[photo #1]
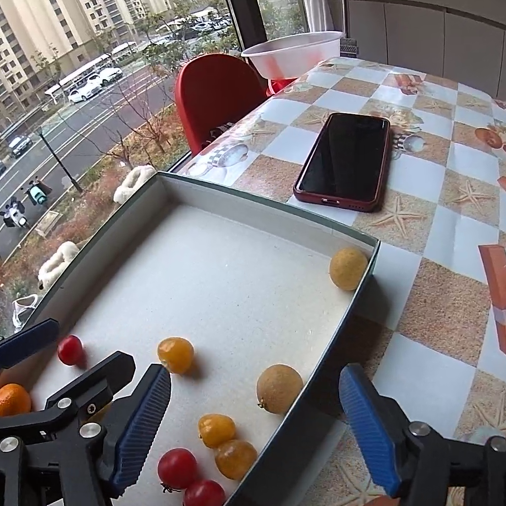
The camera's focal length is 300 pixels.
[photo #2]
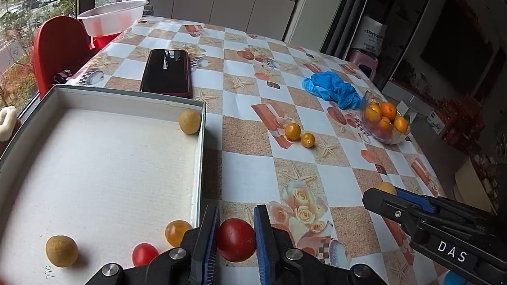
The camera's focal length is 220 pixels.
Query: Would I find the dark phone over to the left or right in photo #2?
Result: Left.
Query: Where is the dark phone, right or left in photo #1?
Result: Right.
